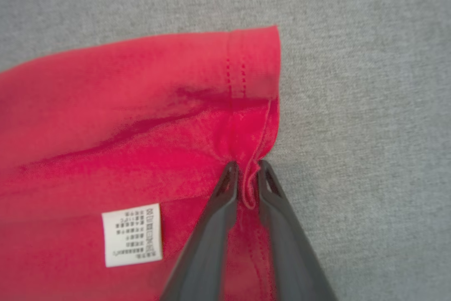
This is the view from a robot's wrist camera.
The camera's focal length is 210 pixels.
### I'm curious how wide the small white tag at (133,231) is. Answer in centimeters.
Roughly 2.6 centimeters.

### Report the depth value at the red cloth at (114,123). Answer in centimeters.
The red cloth at (114,123) sits about 8.5 centimeters away.

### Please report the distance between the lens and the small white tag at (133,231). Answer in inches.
Estimated at 3.5 inches.

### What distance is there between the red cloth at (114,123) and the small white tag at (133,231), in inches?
roughly 1.9 inches

